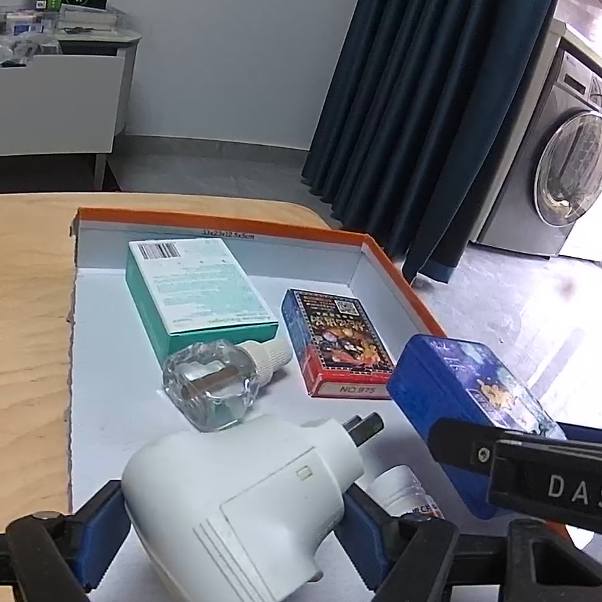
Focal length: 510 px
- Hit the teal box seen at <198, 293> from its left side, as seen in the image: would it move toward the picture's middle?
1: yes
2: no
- 1: yes
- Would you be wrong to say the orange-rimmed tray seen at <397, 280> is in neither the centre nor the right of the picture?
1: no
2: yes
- 2: yes
